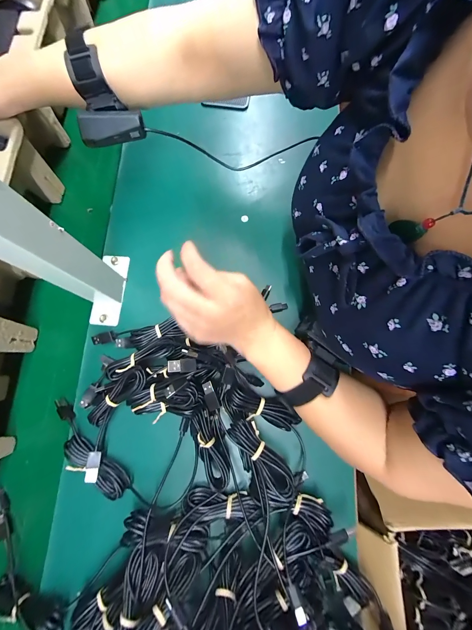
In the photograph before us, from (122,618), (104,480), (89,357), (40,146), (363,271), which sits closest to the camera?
(363,271)

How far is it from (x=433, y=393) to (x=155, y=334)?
0.282 m

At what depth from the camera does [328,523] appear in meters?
0.280

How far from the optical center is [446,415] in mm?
188

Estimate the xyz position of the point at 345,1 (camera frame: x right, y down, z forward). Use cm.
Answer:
(7.1, -20.5, 16.6)

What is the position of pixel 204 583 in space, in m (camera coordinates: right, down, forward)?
(-0.034, 0.271, 0.278)

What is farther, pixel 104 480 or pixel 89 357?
pixel 89 357

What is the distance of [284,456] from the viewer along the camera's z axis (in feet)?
1.071

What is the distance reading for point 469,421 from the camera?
17.3 centimetres

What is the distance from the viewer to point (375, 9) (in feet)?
0.511

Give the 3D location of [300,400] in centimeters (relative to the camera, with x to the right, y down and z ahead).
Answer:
(6.4, 8.5, 27.3)

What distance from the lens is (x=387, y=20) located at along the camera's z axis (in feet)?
0.517

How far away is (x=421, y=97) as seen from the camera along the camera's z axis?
0.514ft

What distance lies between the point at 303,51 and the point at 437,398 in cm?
27.8

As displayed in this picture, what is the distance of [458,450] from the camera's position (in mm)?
188

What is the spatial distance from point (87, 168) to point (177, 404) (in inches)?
16.07

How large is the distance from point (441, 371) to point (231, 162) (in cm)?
38.5

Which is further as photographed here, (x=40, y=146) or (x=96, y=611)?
(x=40, y=146)

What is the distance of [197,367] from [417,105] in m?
0.279

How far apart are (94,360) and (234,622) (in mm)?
302

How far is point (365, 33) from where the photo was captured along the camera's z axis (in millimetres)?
166

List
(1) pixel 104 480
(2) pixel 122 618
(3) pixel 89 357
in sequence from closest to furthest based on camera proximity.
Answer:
(2) pixel 122 618 → (1) pixel 104 480 → (3) pixel 89 357
